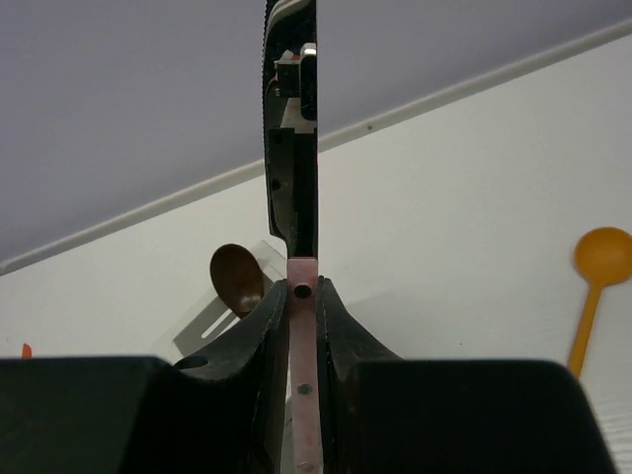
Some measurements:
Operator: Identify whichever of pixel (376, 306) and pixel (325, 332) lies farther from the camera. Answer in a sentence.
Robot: Pixel (376, 306) sits farther back.
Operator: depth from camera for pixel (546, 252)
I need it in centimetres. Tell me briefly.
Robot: Looks like 32.4 centimetres.
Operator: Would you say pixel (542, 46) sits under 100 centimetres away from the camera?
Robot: Yes
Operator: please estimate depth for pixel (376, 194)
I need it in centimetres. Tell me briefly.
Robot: 43.2 centimetres.
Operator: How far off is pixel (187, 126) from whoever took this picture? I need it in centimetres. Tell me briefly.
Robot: 51.2 centimetres, roughly.
